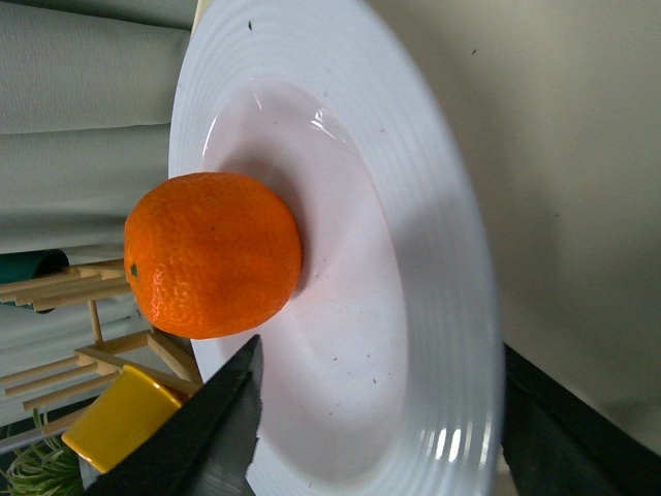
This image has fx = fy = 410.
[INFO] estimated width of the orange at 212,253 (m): 0.067
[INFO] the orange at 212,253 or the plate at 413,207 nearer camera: plate
